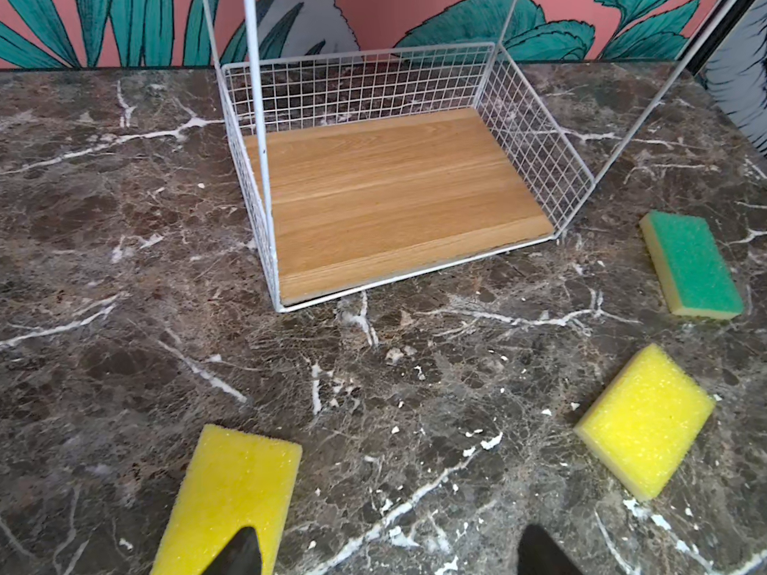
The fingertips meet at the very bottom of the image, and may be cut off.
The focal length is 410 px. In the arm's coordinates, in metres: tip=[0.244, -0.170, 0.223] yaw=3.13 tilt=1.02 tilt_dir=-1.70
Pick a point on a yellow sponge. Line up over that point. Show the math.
Yellow sponge: pixel (223, 499)
Going straight down, the gripper lands at: (324, 570)
Gap right in the picture ≈ -0.068 m
Gap up in the picture ≈ 0.037 m
Picture right, in the arm's axes = (cos(yaw), sin(yaw)) = (cos(3.13), sin(3.13)) = (-1.000, 0.012)
Picture up, in the arm's axes = (-sin(yaw), cos(yaw)) = (-0.012, -1.000)
Move = gap right × picture right + gap up × picture up = -0.068 × (-1.000, 0.012) + 0.037 × (-0.012, -1.000) = (0.068, -0.038) m
New position = tip + move = (0.244, -0.170) + (0.068, -0.038) = (0.312, -0.208) m
Distance to move = √(0.068² + (-0.038)²) = 0.078 m
Already lined up (within 0.02 m)? 0.078 ≥ 0.02, so no
